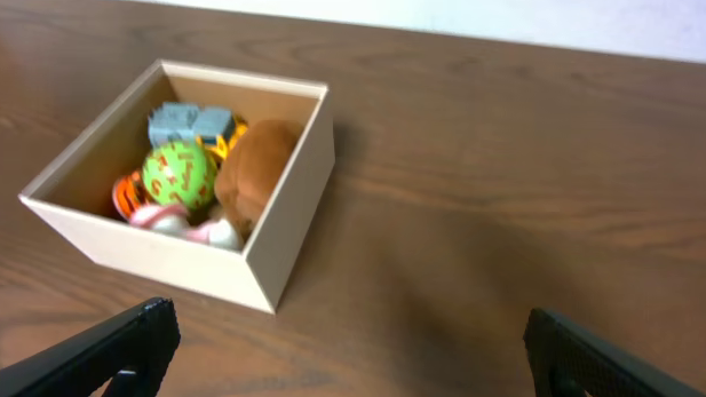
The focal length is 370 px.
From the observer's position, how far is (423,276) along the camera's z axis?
1.116 ft

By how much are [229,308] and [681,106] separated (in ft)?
1.941

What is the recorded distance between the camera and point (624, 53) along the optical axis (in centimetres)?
55.1

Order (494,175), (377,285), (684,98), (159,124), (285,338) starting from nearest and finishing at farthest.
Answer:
(285,338)
(377,285)
(159,124)
(494,175)
(684,98)

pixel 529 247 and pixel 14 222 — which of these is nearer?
pixel 529 247

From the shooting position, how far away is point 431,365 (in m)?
0.294

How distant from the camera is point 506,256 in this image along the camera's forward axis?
35.1 centimetres

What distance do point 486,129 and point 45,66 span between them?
0.653 meters

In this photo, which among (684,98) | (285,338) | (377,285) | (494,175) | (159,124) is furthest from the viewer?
(684,98)

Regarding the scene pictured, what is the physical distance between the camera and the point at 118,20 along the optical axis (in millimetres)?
639

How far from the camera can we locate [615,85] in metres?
0.505

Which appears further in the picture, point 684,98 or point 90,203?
point 684,98

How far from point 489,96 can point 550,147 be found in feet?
0.354

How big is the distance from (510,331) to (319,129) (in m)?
0.239

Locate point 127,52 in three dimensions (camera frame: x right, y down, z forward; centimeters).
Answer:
(-35.6, -23.1, 57.5)

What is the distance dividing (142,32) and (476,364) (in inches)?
27.00

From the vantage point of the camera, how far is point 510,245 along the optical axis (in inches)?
14.08

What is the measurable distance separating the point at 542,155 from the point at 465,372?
267 millimetres

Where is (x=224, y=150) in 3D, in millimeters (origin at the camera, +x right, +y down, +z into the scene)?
(-128, -48, 370)

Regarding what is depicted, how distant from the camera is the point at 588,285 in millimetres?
332

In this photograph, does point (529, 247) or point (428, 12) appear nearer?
point (529, 247)

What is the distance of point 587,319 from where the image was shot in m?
0.314

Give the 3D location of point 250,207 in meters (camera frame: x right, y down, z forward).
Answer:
(-0.089, 0.008, 0.321)
